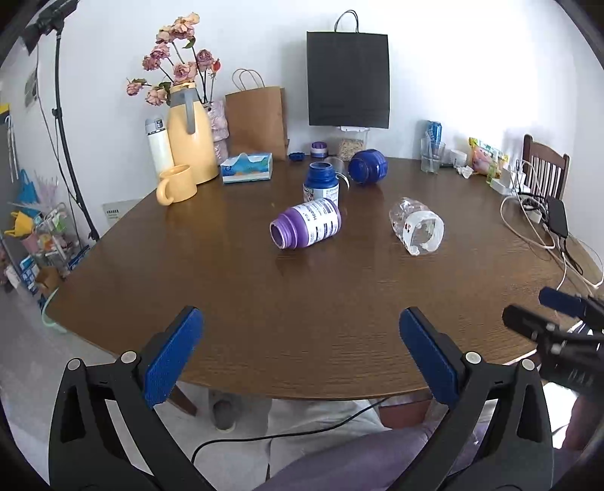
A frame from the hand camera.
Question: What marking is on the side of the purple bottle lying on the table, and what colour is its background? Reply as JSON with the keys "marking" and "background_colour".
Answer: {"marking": "printed label with text", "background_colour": "white"}

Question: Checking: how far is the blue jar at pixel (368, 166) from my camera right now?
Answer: 506 mm.

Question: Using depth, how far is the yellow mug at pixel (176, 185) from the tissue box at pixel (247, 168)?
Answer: 192 mm.

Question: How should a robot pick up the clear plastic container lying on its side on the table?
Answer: Gently, with a light grip around its sides

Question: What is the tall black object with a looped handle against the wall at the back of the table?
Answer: It is a black paper shopping bag.

